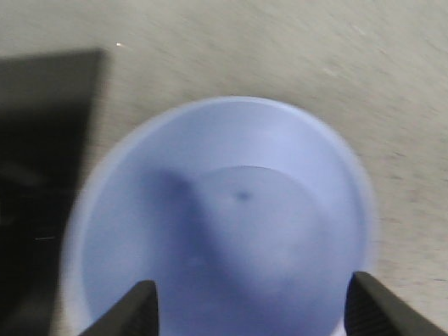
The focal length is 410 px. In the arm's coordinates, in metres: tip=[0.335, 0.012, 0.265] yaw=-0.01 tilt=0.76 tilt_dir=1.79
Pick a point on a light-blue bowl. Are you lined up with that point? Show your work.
Light-blue bowl: pixel (234, 201)
Where the gripper would land, going straight down: (300, 330)
Error right in the picture ≈ -0.038 m
Error up in the picture ≈ 0.081 m
Picture right, in the arm's axes = (cos(yaw), sin(yaw)) = (cos(-0.01), sin(-0.01)) = (1.000, -0.010)
Picture up, in the arm's axes = (-sin(yaw), cos(yaw)) = (0.010, 1.000)
Move = error right × picture right + error up × picture up = -0.038 × (1.000, -0.010) + 0.081 × (0.010, 1.000) = (-0.037, 0.081) m
Goal = tip + move = (0.335, 0.012) + (-0.037, 0.081) = (0.298, 0.093) m
Length of the move = √((-0.037)² + 0.081²) = 0.089 m
Lined up (within 0.02 m)? 0.089 ≥ 0.02, so no
